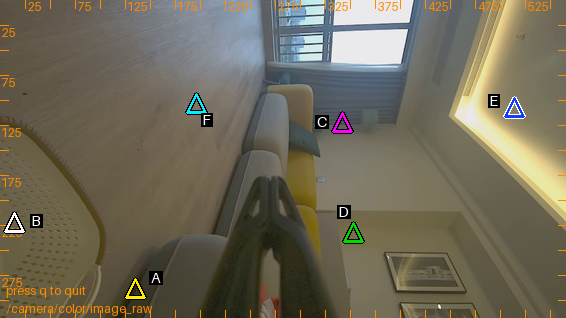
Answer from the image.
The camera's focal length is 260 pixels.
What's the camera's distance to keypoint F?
~3.9 ft.
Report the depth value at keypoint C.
~14.3 ft.
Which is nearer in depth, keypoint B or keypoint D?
Keypoint B.
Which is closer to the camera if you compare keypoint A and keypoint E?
Keypoint A.
